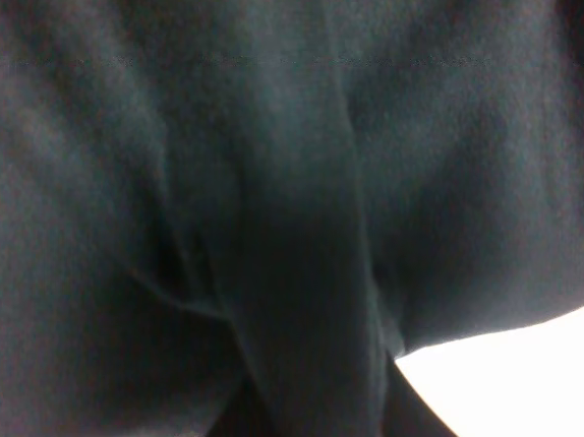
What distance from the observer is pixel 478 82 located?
115mm

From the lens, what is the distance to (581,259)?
0.444 feet

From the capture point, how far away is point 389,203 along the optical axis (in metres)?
0.124

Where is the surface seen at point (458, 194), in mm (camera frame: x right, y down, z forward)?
(33, -5, 124)

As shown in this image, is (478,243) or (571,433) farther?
(571,433)

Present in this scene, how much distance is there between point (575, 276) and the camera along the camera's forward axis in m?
0.137

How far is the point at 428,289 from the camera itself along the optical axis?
0.133 m

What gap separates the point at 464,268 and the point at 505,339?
0.199 ft

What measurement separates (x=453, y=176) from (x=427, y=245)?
1.5cm

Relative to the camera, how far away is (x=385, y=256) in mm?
130

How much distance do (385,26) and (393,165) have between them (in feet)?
0.086

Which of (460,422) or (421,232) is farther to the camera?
(460,422)

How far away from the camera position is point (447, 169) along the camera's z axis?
0.401 feet

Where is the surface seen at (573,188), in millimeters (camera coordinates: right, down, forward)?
(59, -6, 130)

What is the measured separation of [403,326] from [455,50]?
60 millimetres

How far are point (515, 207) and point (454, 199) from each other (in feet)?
0.041

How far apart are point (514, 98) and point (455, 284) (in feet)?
0.132

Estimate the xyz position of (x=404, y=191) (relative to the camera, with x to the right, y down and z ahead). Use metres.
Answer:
(0.022, -0.005, 0.123)

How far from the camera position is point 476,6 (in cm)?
11.0

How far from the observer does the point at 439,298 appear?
0.134 metres

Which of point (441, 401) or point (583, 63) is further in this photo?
point (441, 401)
